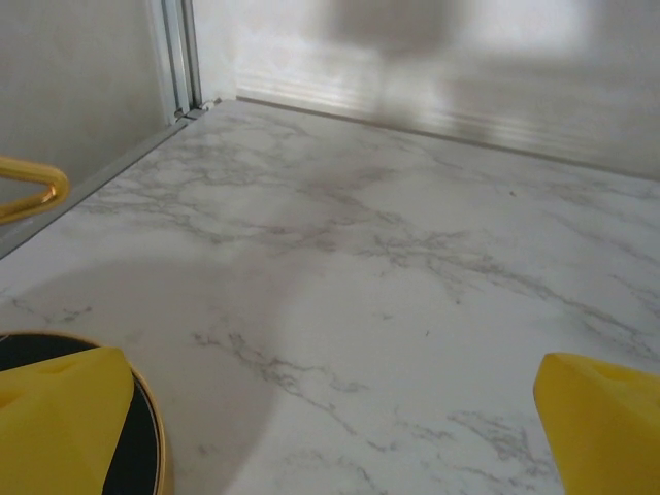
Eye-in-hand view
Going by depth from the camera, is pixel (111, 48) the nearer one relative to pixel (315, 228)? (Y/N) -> N
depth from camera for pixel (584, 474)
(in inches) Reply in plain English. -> The camera is 3.1in from pixel (584, 474).
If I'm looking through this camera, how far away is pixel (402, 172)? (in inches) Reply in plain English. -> Approximately 15.1in.
